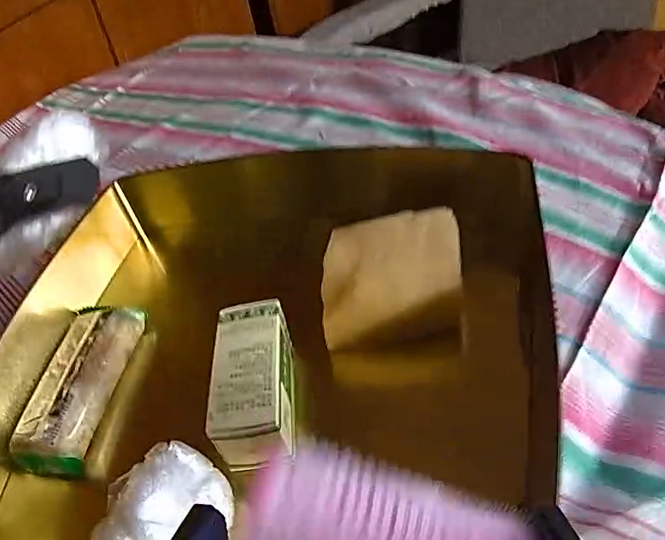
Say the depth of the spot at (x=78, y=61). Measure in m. 0.859 metres
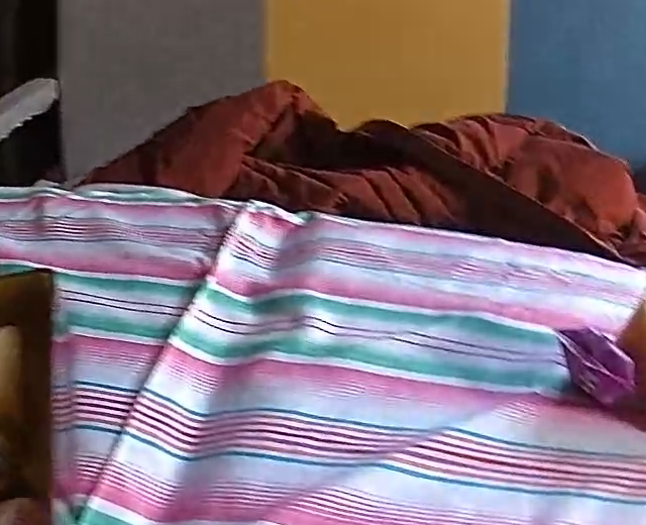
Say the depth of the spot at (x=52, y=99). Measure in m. 1.028 metres
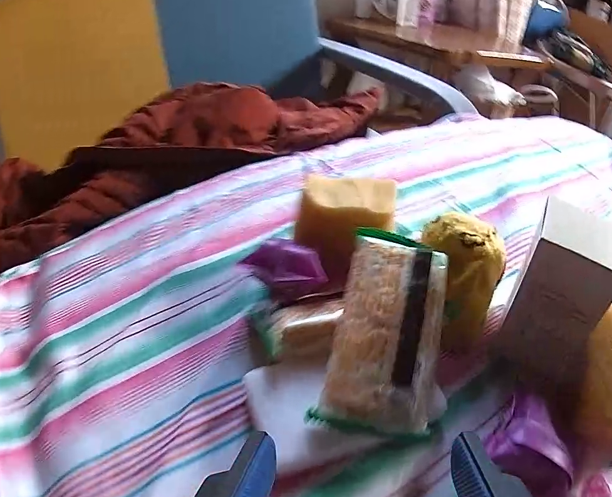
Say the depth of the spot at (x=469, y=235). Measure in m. 0.214 metres
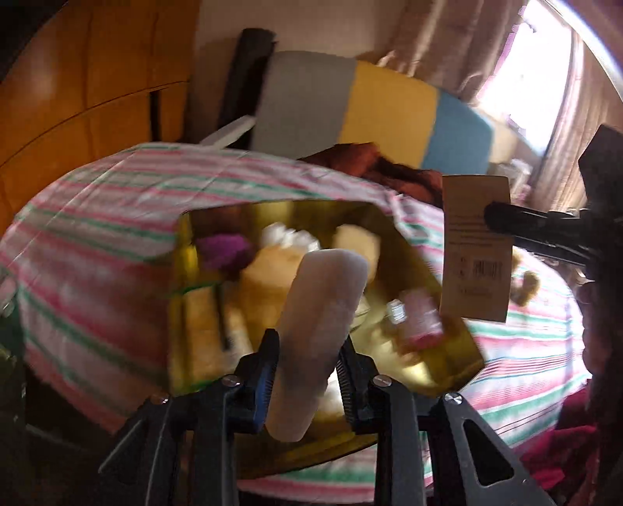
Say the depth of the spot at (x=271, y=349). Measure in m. 0.101 metres
